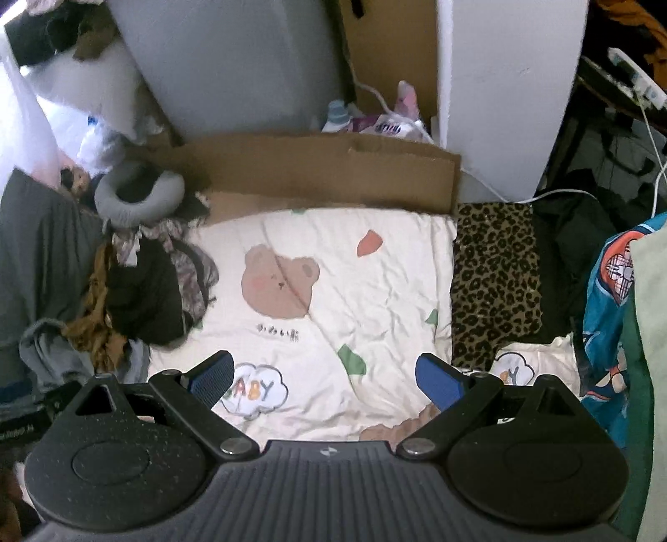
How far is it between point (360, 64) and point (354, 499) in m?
0.969

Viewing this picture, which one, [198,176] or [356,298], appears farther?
[198,176]

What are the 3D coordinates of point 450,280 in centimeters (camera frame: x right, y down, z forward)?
(26.7, -1.1, 65.8)

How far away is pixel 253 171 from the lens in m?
0.856

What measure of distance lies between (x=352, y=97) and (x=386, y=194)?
383 mm

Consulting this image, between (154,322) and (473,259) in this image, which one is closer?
(473,259)

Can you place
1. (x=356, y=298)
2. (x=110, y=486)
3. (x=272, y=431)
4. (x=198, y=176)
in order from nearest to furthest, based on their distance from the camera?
(x=110, y=486) → (x=272, y=431) → (x=356, y=298) → (x=198, y=176)

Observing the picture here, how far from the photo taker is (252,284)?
0.765 metres

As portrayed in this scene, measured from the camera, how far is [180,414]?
67 mm

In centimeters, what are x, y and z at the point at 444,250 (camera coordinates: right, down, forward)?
(26.7, -7.9, 68.9)

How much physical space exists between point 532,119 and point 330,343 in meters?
0.629

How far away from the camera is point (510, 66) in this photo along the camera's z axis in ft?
1.229

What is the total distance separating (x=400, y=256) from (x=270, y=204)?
425 mm

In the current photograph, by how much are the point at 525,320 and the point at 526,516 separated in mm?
631

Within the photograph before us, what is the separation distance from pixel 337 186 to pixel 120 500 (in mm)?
817

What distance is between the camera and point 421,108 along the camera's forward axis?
81.1 centimetres

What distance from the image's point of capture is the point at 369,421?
1.873 ft

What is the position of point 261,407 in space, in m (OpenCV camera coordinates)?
(-0.142, 0.259, 0.619)

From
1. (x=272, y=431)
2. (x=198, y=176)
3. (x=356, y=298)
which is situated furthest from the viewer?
(x=198, y=176)

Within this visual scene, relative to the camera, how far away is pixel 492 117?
48.6 centimetres

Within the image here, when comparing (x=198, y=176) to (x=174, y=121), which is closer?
(x=174, y=121)

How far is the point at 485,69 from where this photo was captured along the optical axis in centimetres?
40.1

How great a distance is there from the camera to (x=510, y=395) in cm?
7.9
